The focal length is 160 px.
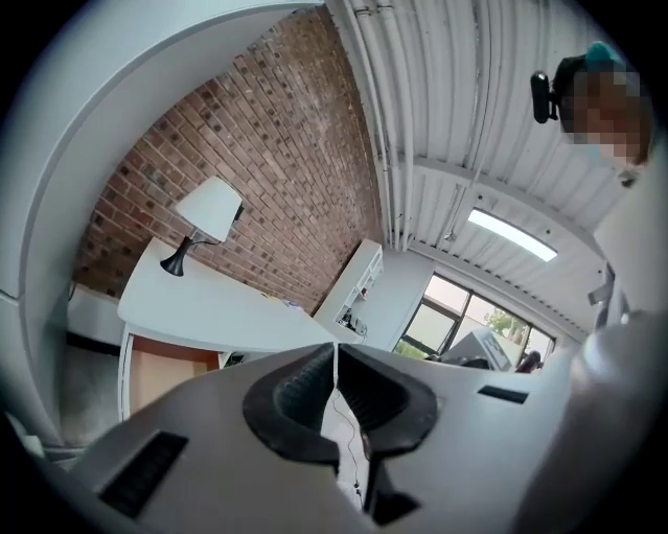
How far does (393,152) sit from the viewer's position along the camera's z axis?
1.389m

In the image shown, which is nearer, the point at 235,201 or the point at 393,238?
the point at 235,201

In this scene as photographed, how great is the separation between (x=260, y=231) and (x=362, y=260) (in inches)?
55.86

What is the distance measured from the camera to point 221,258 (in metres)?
0.843

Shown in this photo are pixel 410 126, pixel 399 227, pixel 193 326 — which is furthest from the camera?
pixel 399 227

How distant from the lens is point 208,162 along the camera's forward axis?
0.564m

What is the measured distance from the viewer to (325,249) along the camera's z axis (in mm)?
1691

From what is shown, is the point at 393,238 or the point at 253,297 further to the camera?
the point at 393,238

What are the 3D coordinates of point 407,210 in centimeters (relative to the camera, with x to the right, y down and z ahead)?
(105.9, -81.8, 208.7)

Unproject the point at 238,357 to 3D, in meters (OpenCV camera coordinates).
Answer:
(-0.801, 0.770, 1.108)

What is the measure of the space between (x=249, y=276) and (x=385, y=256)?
2.937m

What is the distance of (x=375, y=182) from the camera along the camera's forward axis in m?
1.915

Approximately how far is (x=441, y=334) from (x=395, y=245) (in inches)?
84.21

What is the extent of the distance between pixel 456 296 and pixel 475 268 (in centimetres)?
72.9

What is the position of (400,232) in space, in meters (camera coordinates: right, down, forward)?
(1.286, -0.664, 2.858)

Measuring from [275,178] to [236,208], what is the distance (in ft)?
1.695

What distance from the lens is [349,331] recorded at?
1813 millimetres

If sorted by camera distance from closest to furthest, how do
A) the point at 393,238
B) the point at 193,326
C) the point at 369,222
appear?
the point at 193,326 < the point at 369,222 < the point at 393,238

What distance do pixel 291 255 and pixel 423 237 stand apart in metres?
2.896

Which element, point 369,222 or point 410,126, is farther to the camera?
point 369,222

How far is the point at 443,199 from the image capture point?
192.8 cm

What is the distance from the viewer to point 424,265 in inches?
122.85

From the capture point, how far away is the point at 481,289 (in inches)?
102.58
